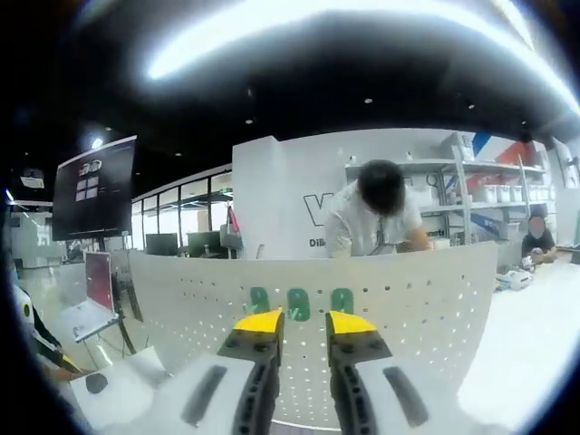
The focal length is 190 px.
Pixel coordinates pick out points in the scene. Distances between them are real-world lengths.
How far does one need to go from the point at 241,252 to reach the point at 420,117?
3432mm

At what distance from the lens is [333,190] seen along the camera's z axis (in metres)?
2.667

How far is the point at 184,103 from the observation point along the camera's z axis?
5.495 ft

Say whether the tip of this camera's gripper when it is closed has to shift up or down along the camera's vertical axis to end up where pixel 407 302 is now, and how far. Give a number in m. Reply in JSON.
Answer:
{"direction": "down", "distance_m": 0.036}

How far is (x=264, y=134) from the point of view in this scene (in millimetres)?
2726

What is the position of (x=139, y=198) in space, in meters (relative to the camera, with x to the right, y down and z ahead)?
(-5.277, -0.772, 4.519)

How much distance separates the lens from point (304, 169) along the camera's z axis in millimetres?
2777

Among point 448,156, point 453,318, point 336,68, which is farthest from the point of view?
point 448,156

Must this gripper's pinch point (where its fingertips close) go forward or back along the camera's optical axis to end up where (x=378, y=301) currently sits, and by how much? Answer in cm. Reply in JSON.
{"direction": "forward", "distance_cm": 6.3}

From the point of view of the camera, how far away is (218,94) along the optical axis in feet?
5.585

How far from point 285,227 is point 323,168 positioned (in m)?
1.026

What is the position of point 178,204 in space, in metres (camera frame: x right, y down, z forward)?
(-3.122, -0.466, 4.147)

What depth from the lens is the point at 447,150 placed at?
198.9 cm

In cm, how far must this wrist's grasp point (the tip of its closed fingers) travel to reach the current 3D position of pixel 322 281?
8.1

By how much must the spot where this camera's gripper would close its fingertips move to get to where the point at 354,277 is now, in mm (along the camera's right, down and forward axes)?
(47, 5, 70)

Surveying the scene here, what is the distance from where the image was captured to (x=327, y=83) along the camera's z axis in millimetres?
1721

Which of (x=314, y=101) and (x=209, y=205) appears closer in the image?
(x=314, y=101)

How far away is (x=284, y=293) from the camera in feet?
0.716

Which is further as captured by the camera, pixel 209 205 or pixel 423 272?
pixel 209 205

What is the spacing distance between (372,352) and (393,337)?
159 millimetres

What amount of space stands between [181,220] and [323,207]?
355.7 cm

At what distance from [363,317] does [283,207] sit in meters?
2.610

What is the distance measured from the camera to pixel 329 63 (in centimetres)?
141.3

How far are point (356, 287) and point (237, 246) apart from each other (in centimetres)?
274.2

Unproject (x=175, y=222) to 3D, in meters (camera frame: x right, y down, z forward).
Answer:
(-3.260, -0.005, 4.177)

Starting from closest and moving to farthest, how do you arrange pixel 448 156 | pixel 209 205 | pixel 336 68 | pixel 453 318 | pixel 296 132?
pixel 453 318 → pixel 336 68 → pixel 448 156 → pixel 296 132 → pixel 209 205

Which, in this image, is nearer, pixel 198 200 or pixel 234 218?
pixel 234 218
